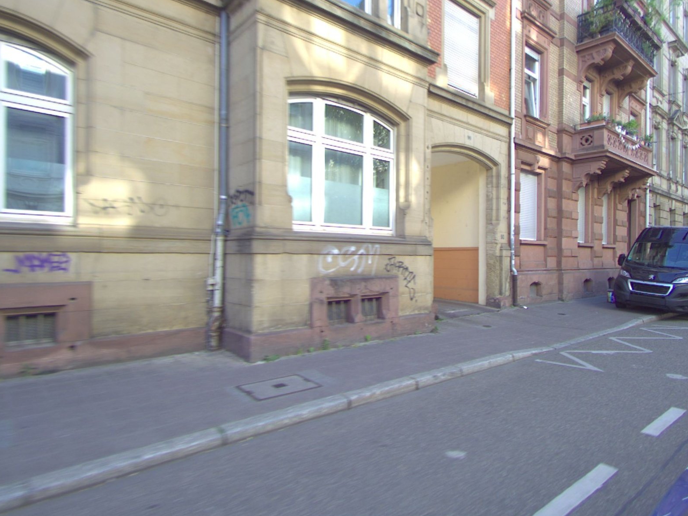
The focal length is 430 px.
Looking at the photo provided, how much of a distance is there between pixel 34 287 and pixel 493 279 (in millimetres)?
10210

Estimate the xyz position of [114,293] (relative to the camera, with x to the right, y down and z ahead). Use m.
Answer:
(-2.97, 0.44, 5.69)

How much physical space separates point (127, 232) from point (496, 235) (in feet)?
30.2

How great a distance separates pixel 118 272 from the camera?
5725mm

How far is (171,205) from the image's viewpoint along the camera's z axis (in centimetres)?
622

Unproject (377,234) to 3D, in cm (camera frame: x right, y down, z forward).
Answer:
(61, -41, 761)

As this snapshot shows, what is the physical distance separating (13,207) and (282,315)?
3.52 m

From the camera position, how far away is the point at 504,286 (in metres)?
11.7

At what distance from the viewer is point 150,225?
6.01m

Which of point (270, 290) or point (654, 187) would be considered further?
point (654, 187)

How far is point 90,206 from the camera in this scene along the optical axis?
5571mm

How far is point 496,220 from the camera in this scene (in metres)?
11.8

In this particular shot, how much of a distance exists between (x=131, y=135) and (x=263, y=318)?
9.76 feet

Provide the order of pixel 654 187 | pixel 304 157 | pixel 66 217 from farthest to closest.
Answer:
pixel 654 187, pixel 304 157, pixel 66 217

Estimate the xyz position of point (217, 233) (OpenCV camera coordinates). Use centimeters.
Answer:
(-186, -35, 643)

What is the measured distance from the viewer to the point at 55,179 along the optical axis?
5615 mm

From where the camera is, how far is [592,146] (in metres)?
13.6

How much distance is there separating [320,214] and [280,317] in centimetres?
183

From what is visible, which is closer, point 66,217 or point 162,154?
point 66,217

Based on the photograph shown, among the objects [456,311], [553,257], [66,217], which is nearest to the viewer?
[66,217]

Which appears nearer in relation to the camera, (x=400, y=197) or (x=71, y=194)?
(x=71, y=194)

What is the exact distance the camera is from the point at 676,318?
35.5 feet

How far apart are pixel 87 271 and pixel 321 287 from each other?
3.09 meters
